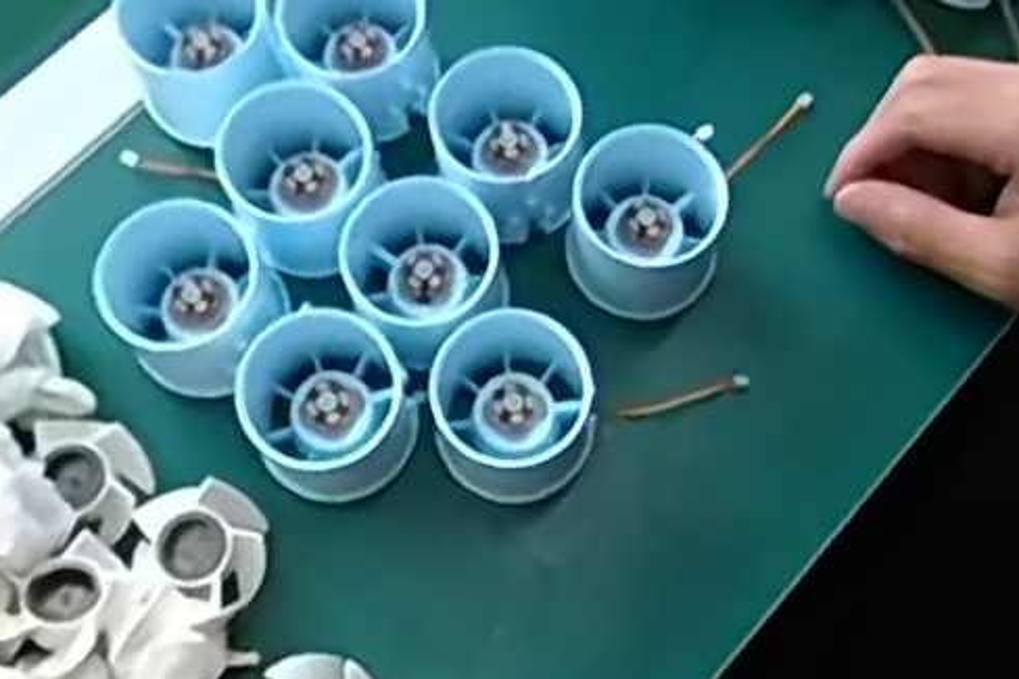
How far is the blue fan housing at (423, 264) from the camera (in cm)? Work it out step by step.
Edge pixels: (376, 189), (480, 314)
Real size ≈ 5.6 cm
Apparent size = √((480 − 376)² + (314 − 189)²) = 163 px
Focal length ≈ 1320 px
Distance from the camera = focal length × real size / apparent size = 1320 × 5.6 / 163 = 45.3 cm
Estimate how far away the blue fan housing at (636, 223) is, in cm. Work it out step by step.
Edge pixels: (646, 123), (646, 322)
Real size ≈ 6.9 cm
Apparent size = 322 − 123 = 199 px
Distance from the camera = focal length × real size / apparent size = 1320 × 6.9 / 199 = 45.8 cm
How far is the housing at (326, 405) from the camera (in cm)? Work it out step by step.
Edge pixels: (325, 307), (325, 505)
Real size ≈ 6.6 cm
Apparent size = 505 − 307 = 198 px
Distance from the camera = focal length × real size / apparent size = 1320 × 6.6 / 198 = 44.0 cm
